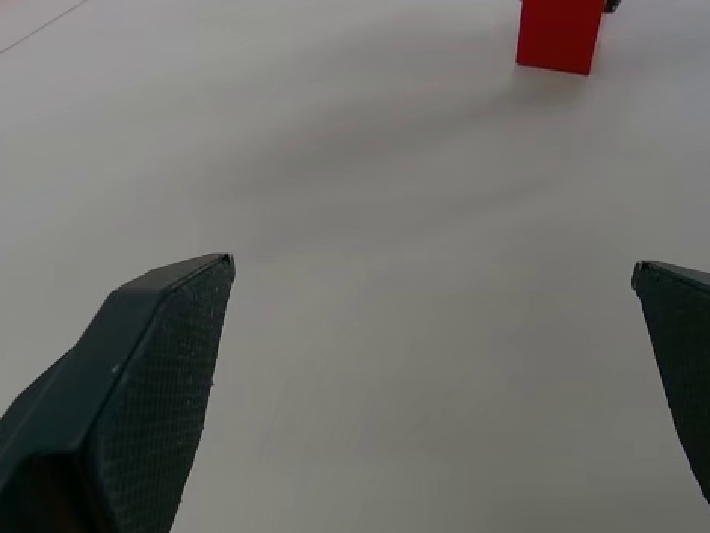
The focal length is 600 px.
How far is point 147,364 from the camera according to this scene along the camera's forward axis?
6.9cm

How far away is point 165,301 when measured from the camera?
74mm

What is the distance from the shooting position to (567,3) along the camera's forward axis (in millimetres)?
237

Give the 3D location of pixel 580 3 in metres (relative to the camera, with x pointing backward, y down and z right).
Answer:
(-0.235, -0.109, 0.093)

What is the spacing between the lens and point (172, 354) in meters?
0.076

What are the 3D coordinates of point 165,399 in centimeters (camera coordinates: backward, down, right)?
(-7.3, 1.6, -2.2)

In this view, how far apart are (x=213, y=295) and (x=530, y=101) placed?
0.188 meters

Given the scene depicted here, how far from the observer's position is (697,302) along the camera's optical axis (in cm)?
7.9

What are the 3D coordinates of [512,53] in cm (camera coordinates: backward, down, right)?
(-26.4, -9.7, 7.2)

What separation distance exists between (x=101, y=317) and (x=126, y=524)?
23 mm

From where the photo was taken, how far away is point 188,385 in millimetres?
80

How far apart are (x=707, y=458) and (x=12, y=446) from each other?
0.266 ft

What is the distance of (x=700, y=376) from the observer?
79 mm

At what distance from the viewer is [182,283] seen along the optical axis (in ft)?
0.265

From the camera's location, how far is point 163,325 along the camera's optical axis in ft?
0.237
